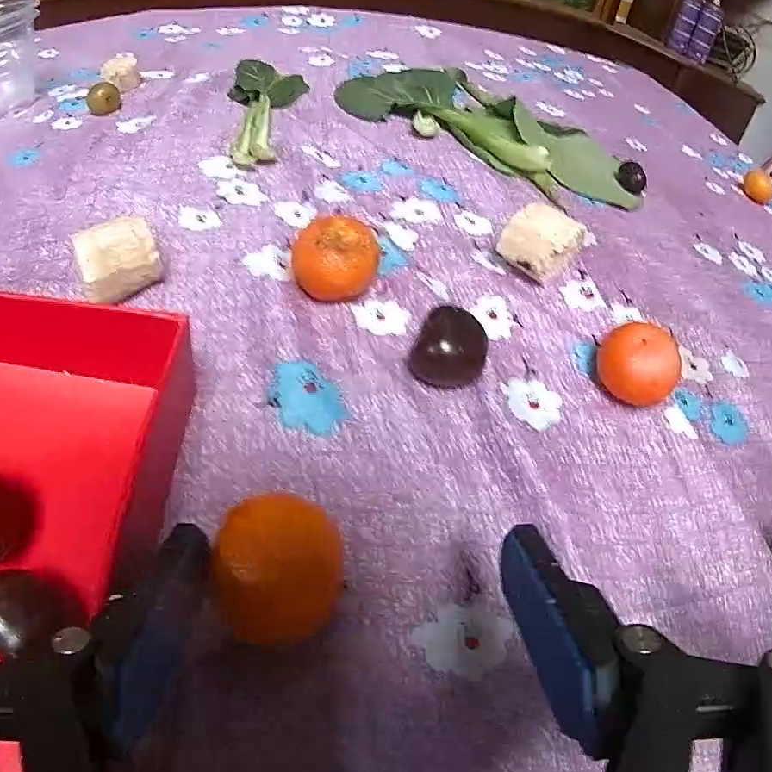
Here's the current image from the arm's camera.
Q1. A person stands across from the camera looking straight at it. To that person, is the ungripped orange @ (278,552) on the left or right side of the small dark fruit @ (451,346)?
A1. right

Q2. If this camera image were flipped horizontally twice, which side of the ungripped orange @ (278,552) would the small dark fruit @ (451,346) be on: left or right?
A2. right

Q3. If you slide a card upward over the picture from the bottom, which of the small dark fruit @ (451,346) or the ungripped orange @ (278,552) disappears later?
A3. the small dark fruit

Q4. If the image is read out row by row starting from the top, is the small dark fruit @ (451,346) reached before the ungripped orange @ (278,552)?
A4. yes

